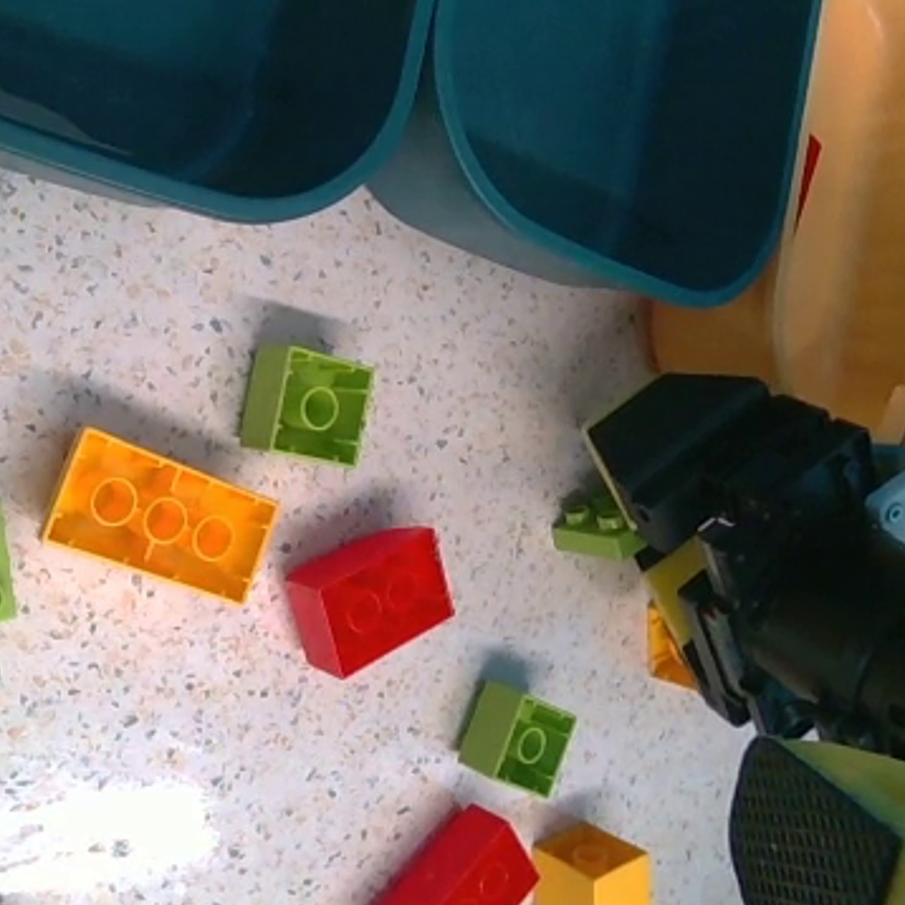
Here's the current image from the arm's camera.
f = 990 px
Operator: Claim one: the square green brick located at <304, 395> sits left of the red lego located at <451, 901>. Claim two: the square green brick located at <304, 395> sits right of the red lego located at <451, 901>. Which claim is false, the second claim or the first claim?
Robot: the second claim
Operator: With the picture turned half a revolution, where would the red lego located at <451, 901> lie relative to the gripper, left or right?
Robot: left
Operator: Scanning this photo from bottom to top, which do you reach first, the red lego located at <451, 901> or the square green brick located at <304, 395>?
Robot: the red lego
